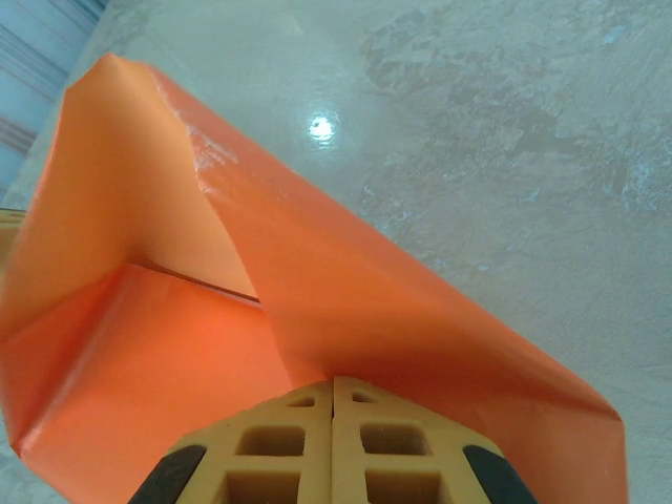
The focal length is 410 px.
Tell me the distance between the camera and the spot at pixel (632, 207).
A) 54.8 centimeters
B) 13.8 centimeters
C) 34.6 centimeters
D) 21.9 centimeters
D)
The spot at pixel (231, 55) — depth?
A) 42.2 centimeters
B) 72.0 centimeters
A)
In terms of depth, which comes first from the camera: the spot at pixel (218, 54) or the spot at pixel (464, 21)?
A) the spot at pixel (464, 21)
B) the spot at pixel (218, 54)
A)
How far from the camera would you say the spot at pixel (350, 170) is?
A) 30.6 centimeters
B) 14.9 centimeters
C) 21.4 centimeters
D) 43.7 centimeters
A)
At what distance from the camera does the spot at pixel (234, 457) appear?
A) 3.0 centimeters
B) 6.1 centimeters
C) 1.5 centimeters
B)
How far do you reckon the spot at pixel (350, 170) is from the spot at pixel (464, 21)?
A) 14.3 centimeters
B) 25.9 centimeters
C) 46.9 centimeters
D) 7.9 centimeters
A)
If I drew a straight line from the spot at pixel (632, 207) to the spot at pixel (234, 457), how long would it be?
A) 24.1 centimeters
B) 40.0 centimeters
A)
